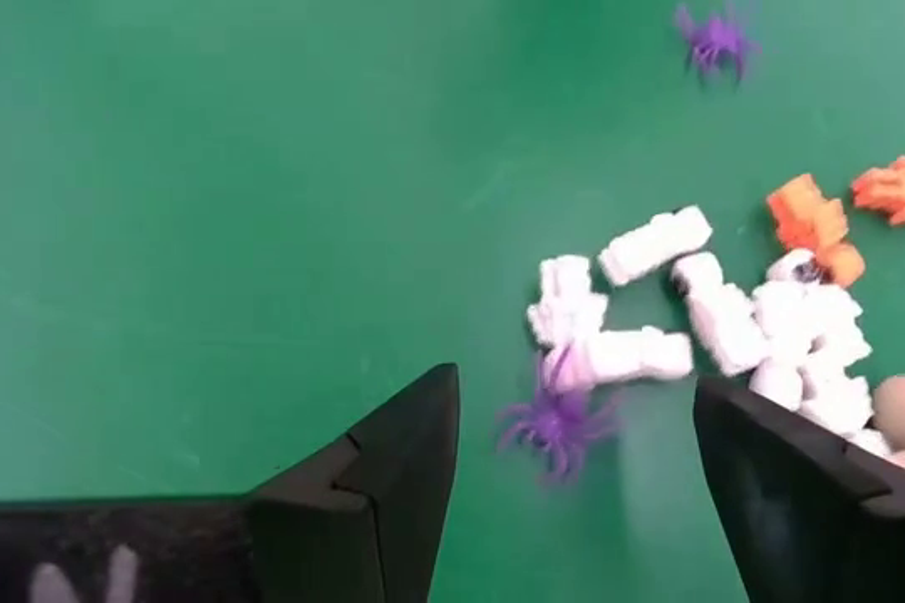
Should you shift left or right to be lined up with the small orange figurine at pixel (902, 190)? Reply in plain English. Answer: Right, as far as I can tell.
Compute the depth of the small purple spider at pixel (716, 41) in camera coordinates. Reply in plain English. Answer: Looks like 0.204 meters.
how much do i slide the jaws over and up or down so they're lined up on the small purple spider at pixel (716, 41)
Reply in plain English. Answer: Move 0.062 meters right and 0.076 meters up to align with the small purple spider at pixel (716, 41).
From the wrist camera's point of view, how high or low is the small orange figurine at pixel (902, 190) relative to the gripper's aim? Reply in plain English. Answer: Just 0.028 meters up.
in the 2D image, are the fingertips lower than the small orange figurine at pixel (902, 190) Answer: Yes.
